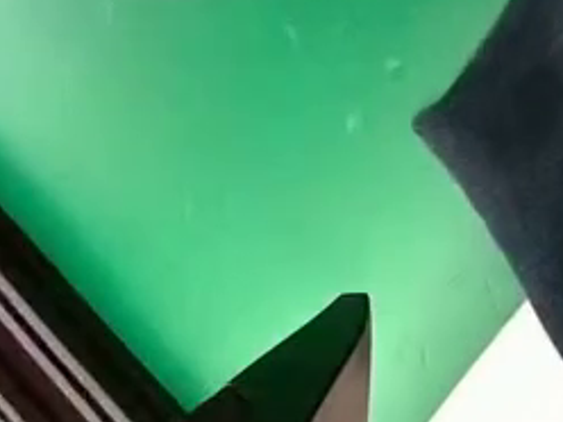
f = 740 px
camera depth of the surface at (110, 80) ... 22.5 centimeters
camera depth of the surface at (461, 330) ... 17.6 centimeters
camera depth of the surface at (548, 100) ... 13.6 centimeters
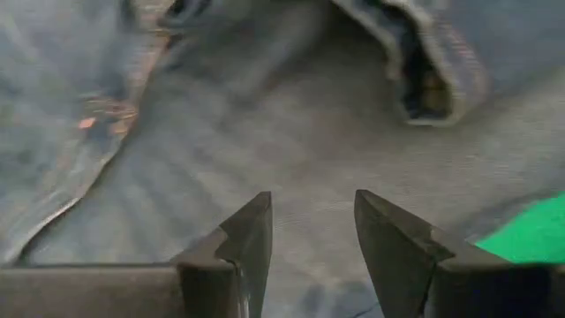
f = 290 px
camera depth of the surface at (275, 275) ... 21.2 centimeters
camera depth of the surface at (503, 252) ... 20.5 centimeters
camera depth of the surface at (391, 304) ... 7.7 centimeters
